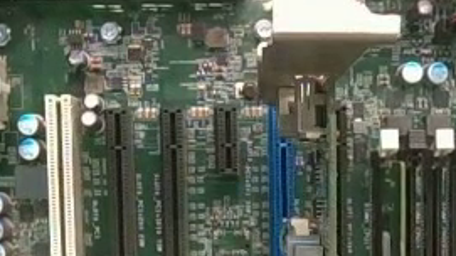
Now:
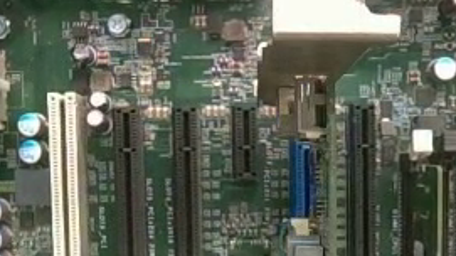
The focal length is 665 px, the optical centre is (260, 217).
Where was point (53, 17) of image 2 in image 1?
[50, 25]
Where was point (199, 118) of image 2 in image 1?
[185, 118]
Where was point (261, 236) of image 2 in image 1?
[243, 227]
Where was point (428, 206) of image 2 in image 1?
[393, 199]
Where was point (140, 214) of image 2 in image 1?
[131, 207]
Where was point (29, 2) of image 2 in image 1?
[28, 11]
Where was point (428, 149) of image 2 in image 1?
[395, 146]
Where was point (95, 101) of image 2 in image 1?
[88, 103]
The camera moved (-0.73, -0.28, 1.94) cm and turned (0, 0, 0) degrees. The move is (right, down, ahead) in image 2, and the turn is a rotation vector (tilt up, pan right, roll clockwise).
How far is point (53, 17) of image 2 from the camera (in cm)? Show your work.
Same point in image 1: (50, 25)
Lens distortion: small
With the camera's turn undone = (50, 25) rotated by (0, 0, 0) degrees = (50, 25)
Disparity in y = 25 - 17 = 8 px, too small to triangulate
Estimated depth ≈ 23.0 cm
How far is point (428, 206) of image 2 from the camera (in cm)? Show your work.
Same point in image 1: (393, 199)
Lens distortion: small
With the camera's turn undone = (393, 199) rotated by (0, 0, 0) degrees = (393, 199)
Disparity in x = 393 - 428 = -35 px
Pixels from centre = 393 - 260 = 133 px
Depth = (focal length · move right - pixels from centre · move ahead) / disparity = (665 · (-0.73) - 133 · 1.94) / (-35) = (-485.45 - 258.02) / (-35) = -743.47 / (-35) = 21.2 cm
